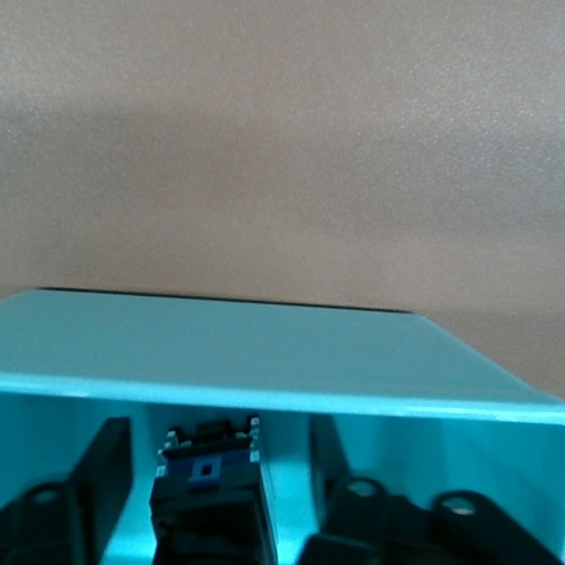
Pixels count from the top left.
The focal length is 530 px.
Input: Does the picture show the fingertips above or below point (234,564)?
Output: above
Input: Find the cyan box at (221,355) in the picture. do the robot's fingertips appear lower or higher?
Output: lower
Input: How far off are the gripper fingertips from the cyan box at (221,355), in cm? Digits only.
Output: 6.6
